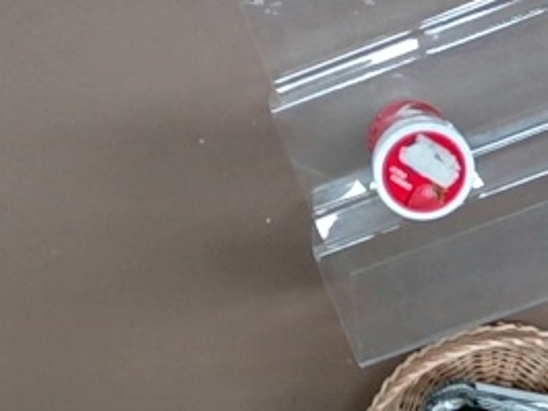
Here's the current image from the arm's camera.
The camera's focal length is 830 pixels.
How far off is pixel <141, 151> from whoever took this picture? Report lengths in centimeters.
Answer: Maybe 60.3 cm.
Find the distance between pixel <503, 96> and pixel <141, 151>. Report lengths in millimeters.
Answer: Estimated: 262 mm.
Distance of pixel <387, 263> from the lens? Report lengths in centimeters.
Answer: Looks like 50.3 cm.
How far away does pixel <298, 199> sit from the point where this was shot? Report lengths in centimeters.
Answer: It's 60.4 cm away.
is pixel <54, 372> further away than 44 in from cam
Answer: no
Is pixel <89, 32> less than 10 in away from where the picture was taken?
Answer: no
